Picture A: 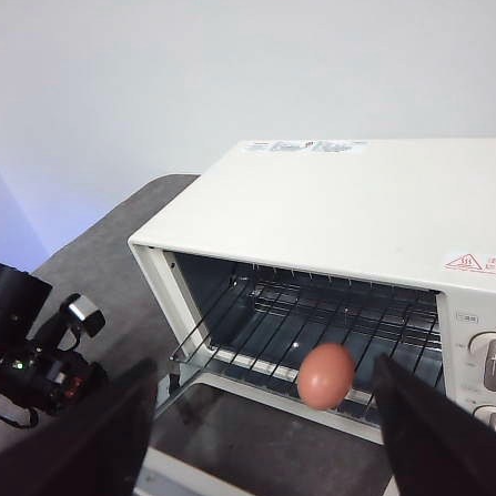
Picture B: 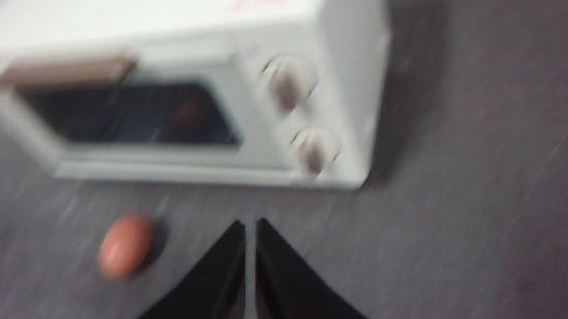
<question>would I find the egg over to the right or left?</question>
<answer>left</answer>
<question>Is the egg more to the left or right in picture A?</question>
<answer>right</answer>
